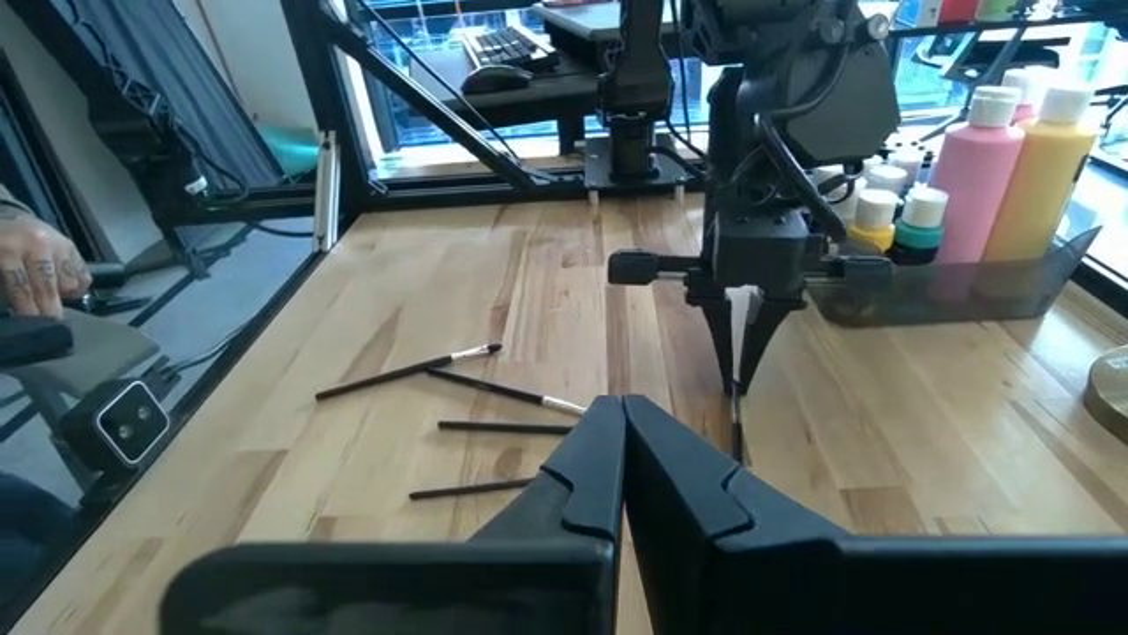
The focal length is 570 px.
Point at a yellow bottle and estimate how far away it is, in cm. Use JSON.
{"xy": [1060, 138], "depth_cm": 39.6}
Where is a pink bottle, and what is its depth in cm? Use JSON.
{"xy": [980, 149], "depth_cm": 40.7}
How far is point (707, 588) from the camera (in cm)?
6.0
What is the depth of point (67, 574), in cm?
32.0
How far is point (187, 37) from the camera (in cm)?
263.8
